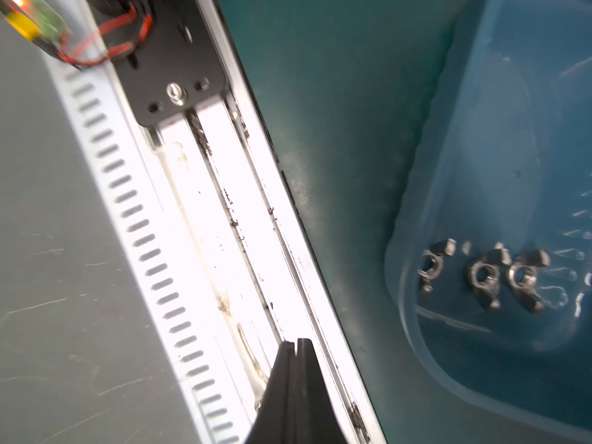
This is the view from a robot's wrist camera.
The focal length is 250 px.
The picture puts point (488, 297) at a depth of 0.190 meters.
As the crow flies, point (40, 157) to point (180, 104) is 0.117 meters.
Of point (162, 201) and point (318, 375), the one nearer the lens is point (318, 375).
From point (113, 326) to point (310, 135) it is 0.200 meters.
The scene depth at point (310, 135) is 0.182 meters.
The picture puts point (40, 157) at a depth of 0.171 meters.
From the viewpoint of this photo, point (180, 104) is 0.162 meters away.
